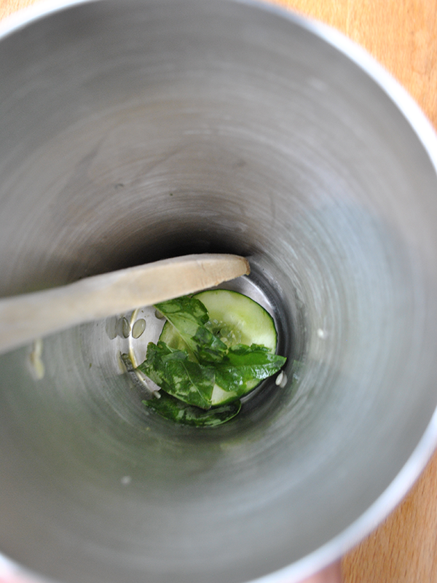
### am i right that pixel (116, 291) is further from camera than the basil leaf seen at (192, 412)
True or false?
False

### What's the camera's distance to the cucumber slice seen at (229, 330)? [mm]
216 millimetres

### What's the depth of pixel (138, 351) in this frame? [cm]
22.0 centimetres

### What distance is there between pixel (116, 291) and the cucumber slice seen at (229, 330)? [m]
0.079 metres

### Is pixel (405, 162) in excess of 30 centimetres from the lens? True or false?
False

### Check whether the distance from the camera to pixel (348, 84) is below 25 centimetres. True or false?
True

